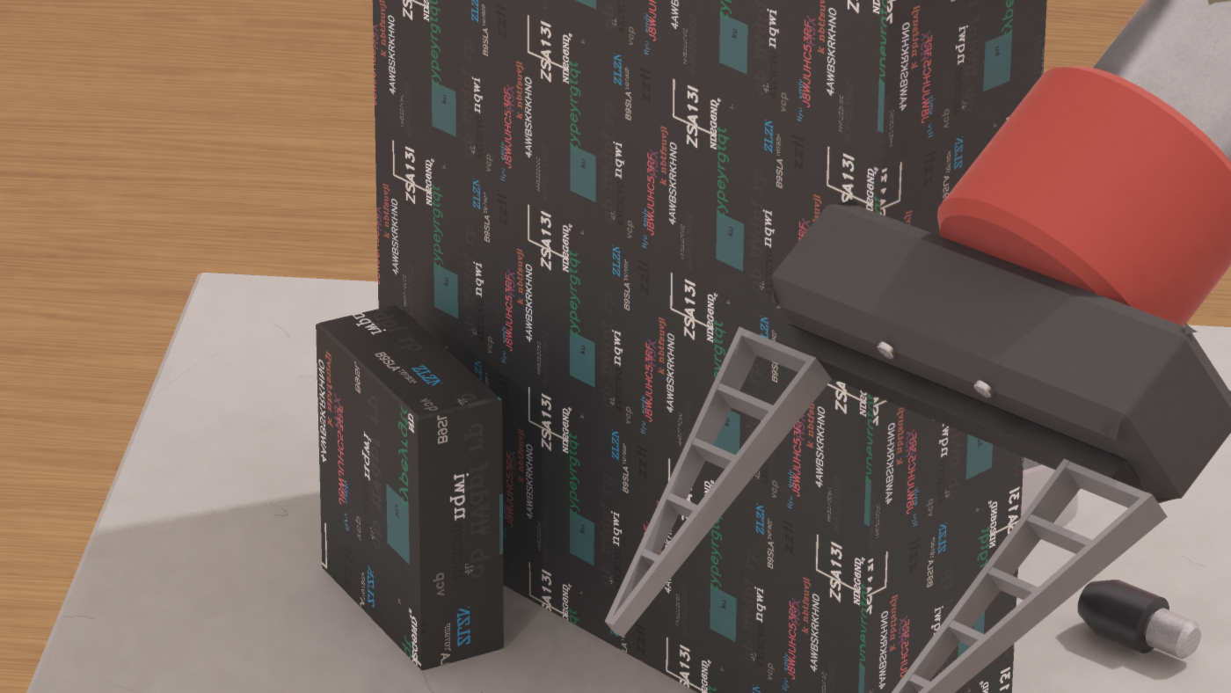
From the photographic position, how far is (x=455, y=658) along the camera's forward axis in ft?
4.546

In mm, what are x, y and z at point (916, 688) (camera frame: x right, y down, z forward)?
(70, 80, 1131)

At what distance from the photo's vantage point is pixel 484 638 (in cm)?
138.8

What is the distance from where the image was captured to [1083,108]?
1175 mm

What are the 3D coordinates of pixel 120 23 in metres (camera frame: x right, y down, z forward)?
(-0.378, -0.247, 3.692)

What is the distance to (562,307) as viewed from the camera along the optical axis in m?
1.361

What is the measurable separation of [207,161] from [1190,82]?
233.3 cm

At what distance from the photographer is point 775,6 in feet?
4.115

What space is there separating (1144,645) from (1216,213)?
246 mm

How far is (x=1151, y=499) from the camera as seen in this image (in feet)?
3.696

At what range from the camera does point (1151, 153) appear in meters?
1.168

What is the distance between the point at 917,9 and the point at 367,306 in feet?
1.294

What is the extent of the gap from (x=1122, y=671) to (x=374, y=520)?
219 millimetres

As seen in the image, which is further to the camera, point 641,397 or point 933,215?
point 641,397

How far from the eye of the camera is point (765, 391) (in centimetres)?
130.7

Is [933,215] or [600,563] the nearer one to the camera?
[933,215]

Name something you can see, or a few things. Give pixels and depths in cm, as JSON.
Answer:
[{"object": "plug", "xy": [1137, 618], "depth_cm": 138.4}]

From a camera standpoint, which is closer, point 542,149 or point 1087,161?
point 1087,161
